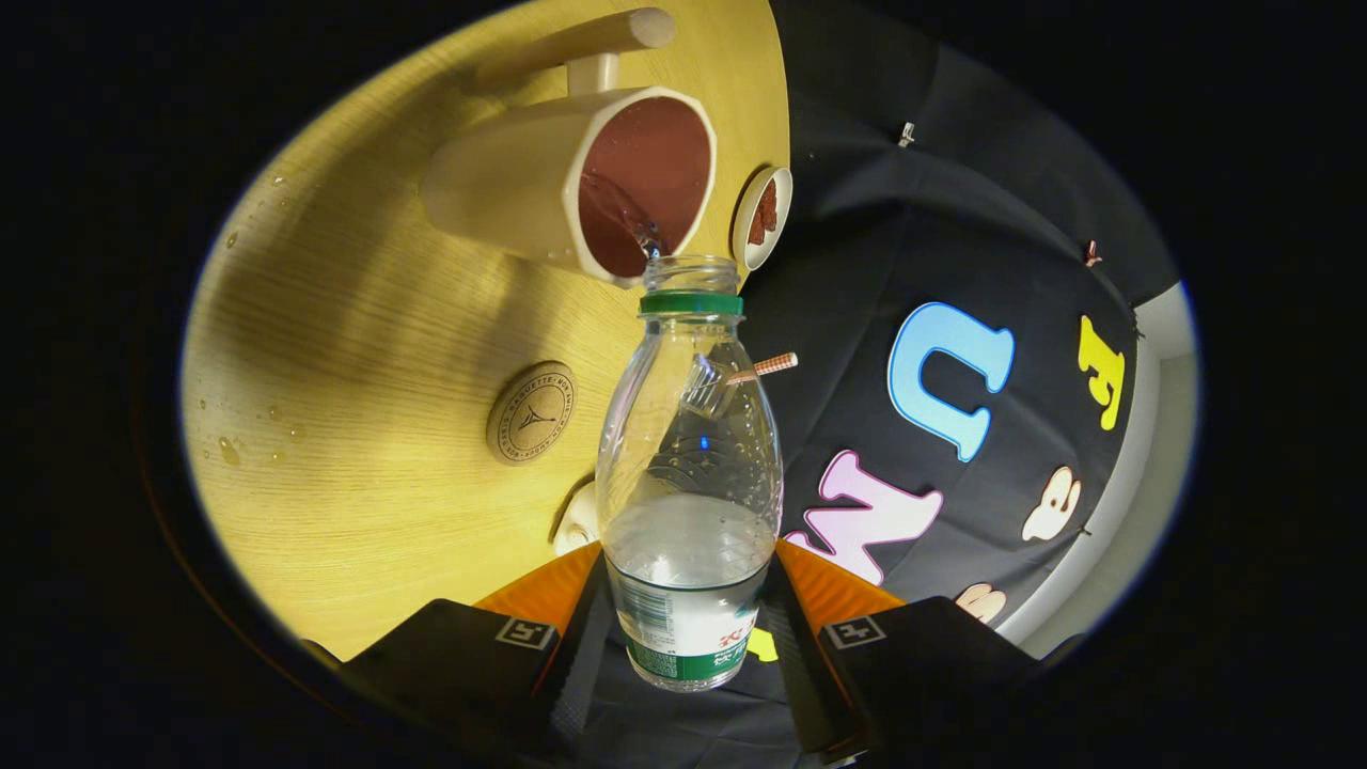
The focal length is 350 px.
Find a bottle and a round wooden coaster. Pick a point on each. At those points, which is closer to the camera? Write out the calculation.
Bottle: pixel (690, 466), depth ≈ 9.2 cm
Round wooden coaster: pixel (534, 407), depth ≈ 22.7 cm
Comparison: 9.2 < 22.7
Answer: bottle
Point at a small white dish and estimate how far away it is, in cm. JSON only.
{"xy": [748, 252], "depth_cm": 51.1}
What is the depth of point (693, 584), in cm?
9.2
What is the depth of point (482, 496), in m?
0.20
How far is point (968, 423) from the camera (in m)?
0.56
